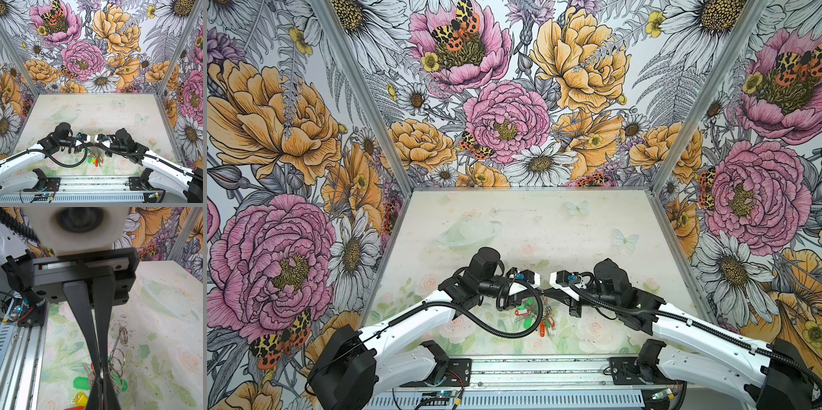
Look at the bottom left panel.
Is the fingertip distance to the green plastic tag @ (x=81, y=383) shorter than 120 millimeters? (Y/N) N
